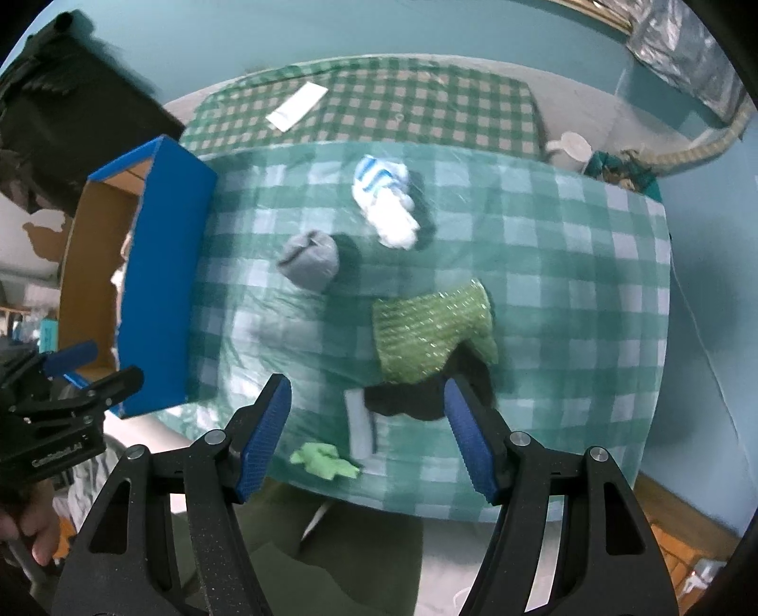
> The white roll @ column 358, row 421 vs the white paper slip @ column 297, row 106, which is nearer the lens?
the white roll
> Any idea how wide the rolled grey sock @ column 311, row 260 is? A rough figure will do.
5 cm
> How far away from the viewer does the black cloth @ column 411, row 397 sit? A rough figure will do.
24 cm
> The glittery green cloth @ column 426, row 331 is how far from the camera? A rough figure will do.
25 cm
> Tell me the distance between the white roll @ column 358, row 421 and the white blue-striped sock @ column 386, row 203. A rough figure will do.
20 cm
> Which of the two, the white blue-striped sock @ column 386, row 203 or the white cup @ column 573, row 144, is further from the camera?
the white cup
